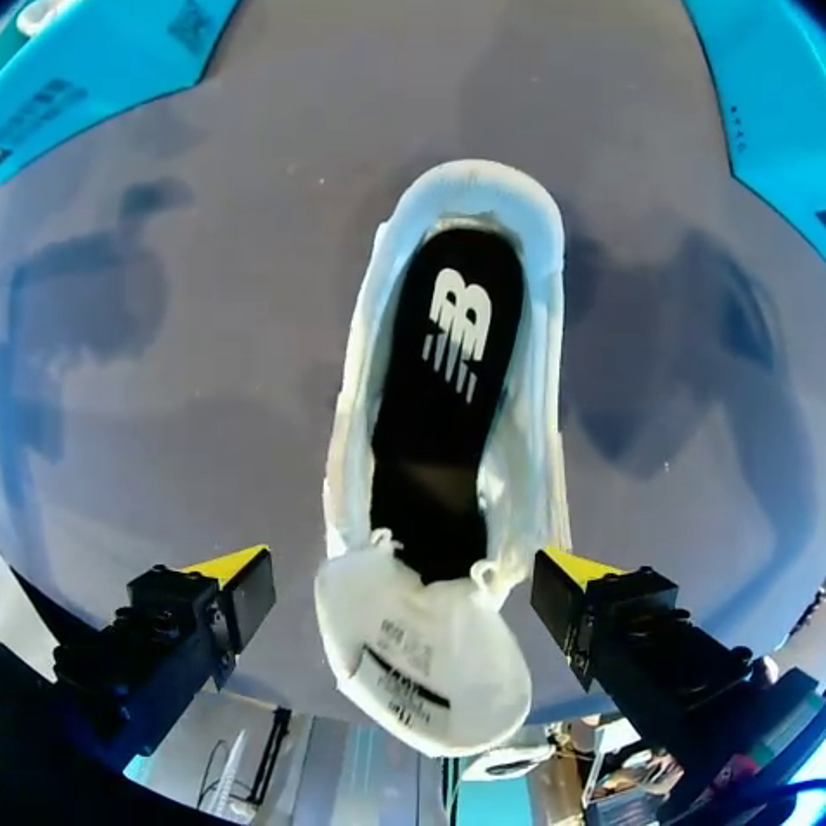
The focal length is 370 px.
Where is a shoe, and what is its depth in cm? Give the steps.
Location: (345, 437)
Edges: (330, 446), (563, 467)
Size in the image = √((563 - 330)² + (467 - 446)²) = 234 px
Physical size ≈ 8.4 cm
Depth = focal length × physical size / size in the image = 370 × 8.4 / 234 = 13.3 cm
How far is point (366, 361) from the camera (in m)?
0.126
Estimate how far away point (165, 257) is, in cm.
18.9
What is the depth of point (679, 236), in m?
0.169
